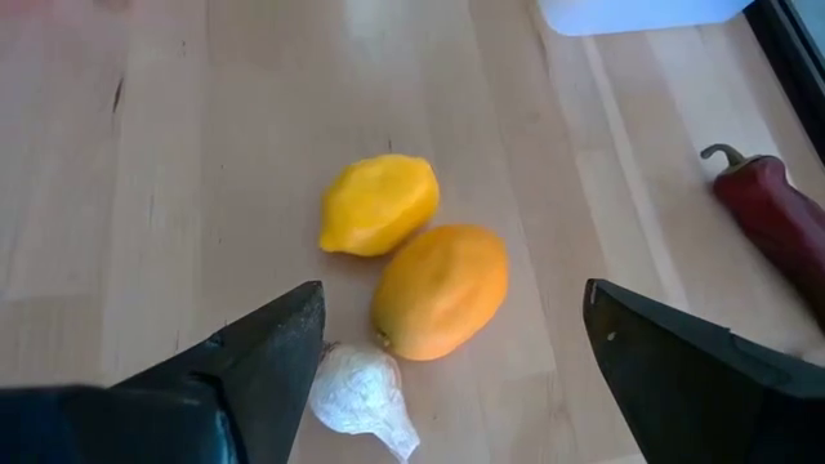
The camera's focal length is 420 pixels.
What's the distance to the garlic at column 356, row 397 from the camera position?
Approximately 179 mm
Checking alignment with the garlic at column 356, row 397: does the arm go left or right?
Left
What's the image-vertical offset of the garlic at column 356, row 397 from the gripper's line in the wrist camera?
Down: 75 mm
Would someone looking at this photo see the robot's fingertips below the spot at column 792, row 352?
No
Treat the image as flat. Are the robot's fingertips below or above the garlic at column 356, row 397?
Above
